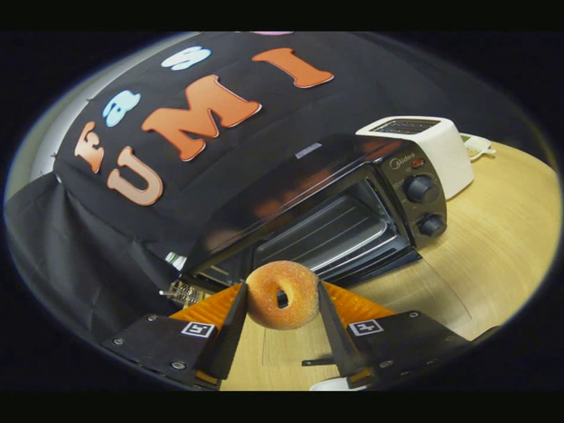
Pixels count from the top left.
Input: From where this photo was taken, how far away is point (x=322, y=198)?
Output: 6.4 inches
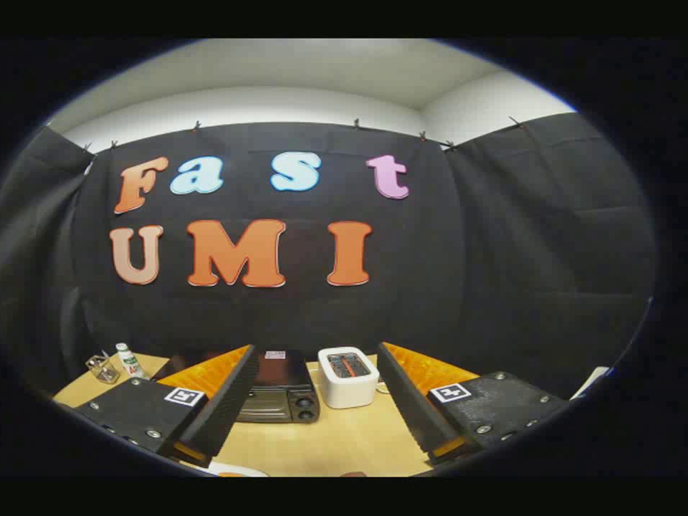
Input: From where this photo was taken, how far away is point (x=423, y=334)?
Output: 42.5 inches
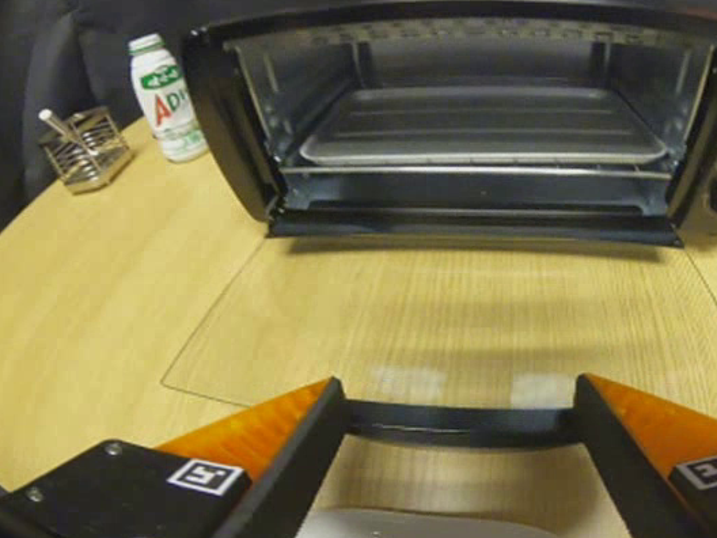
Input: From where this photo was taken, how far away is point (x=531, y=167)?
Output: 9.6 inches
